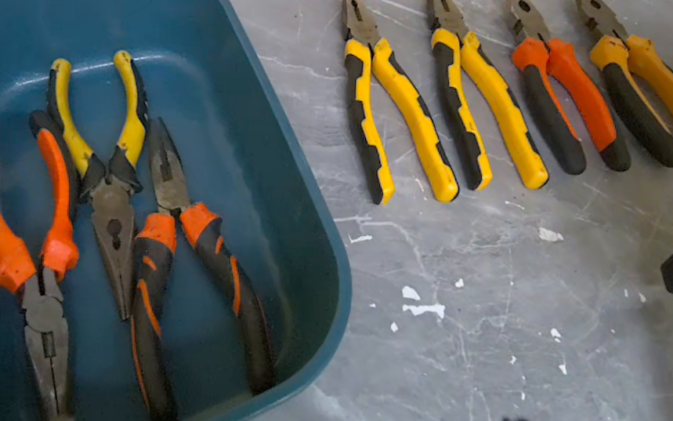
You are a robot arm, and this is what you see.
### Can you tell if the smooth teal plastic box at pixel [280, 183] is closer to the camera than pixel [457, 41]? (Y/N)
Y

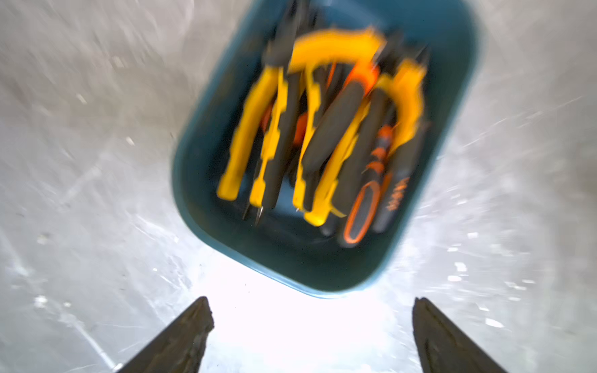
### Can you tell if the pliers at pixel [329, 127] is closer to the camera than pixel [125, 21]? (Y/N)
Y

